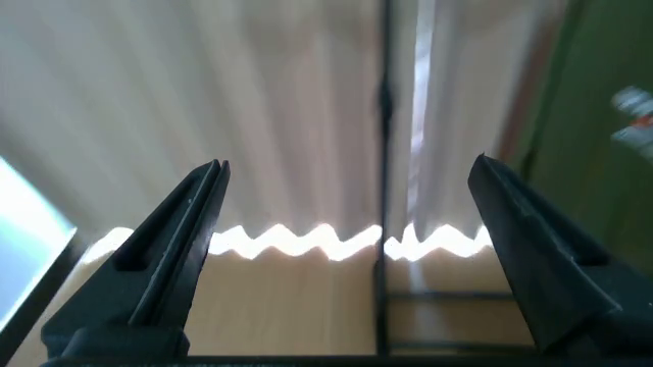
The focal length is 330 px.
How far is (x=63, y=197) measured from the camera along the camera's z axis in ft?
4.309

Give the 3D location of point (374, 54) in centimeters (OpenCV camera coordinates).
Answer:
(12.5, -29.3, 77.2)

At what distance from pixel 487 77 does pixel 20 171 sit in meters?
1.549

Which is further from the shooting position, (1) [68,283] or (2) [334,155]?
(1) [68,283]

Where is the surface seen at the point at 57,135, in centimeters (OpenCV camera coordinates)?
(-84.3, -15.0, 107.7)

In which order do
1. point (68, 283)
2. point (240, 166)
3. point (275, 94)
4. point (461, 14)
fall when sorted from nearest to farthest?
1. point (461, 14)
2. point (275, 94)
3. point (240, 166)
4. point (68, 283)

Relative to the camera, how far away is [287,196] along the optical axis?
115.9 cm

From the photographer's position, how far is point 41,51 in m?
0.864

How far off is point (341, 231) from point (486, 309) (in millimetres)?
532

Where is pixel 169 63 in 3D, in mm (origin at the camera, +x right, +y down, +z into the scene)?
(-372, -292, 830)

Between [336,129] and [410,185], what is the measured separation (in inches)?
11.64

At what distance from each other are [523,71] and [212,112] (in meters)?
0.782

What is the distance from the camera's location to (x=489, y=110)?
82.5 cm

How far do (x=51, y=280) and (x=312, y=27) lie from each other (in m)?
1.461

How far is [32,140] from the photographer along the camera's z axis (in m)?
1.112

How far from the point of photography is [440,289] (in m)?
1.114

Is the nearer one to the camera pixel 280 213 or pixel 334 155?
pixel 334 155

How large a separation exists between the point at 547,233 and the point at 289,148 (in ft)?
2.988

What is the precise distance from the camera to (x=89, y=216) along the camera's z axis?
55.14 inches

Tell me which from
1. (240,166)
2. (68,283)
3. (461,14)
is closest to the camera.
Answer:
(461,14)

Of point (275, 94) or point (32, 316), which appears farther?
point (32, 316)

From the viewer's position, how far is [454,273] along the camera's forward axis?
3.750 ft

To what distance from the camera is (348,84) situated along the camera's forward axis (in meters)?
0.820
